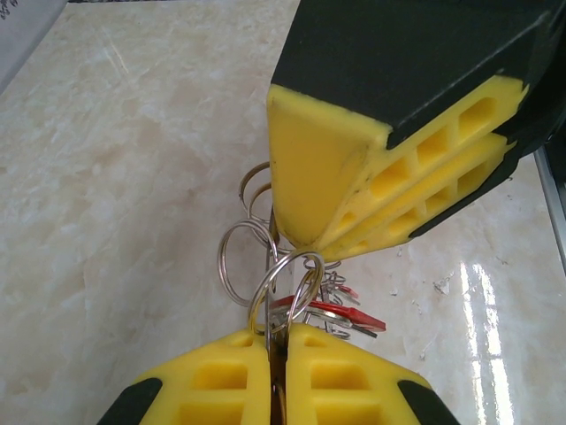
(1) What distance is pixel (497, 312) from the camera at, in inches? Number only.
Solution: 11.4
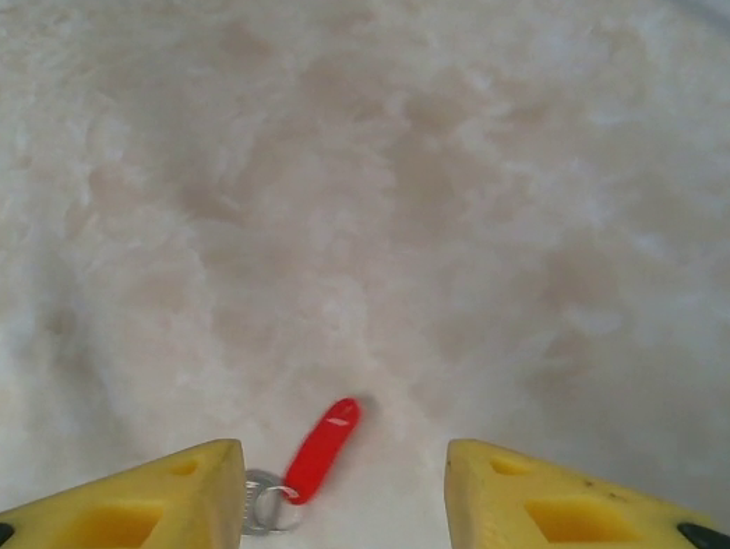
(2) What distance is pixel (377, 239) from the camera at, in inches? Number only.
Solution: 11.4
